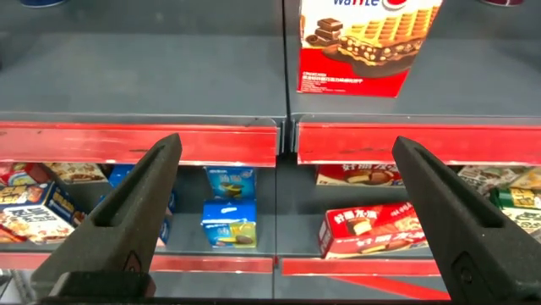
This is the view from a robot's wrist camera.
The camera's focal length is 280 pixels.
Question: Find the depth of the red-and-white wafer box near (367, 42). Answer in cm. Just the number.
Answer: 23.7

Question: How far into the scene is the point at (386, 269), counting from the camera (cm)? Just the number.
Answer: 59.3

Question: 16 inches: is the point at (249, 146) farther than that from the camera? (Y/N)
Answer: N.

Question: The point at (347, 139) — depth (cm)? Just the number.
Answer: 26.5

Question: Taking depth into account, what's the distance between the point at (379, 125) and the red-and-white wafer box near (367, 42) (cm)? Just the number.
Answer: 7.6

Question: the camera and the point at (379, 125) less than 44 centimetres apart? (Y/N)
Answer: Y.

